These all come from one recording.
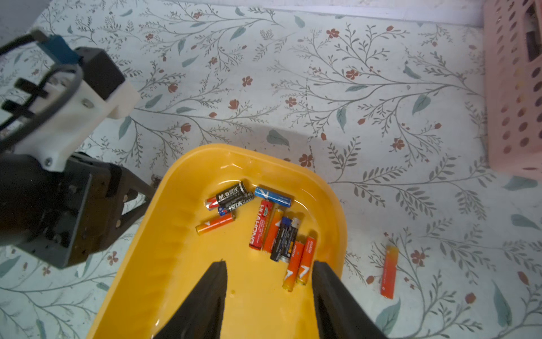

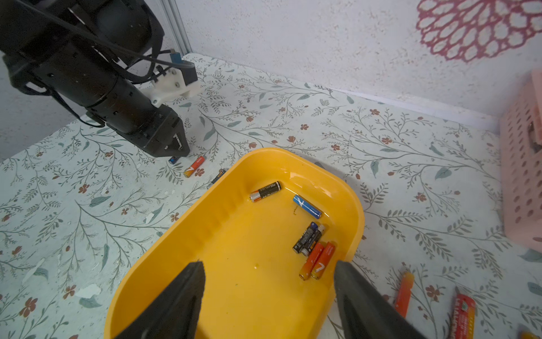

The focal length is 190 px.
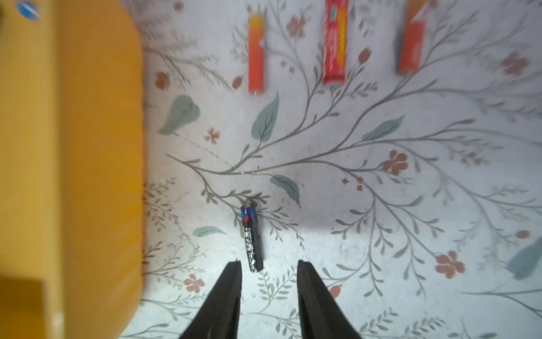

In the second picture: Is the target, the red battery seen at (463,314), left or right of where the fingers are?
Right

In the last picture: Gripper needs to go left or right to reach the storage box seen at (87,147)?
Left

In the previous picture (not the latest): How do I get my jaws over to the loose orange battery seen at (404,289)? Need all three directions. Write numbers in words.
Fifteen centimetres to the right / eleven centimetres down / seven centimetres forward

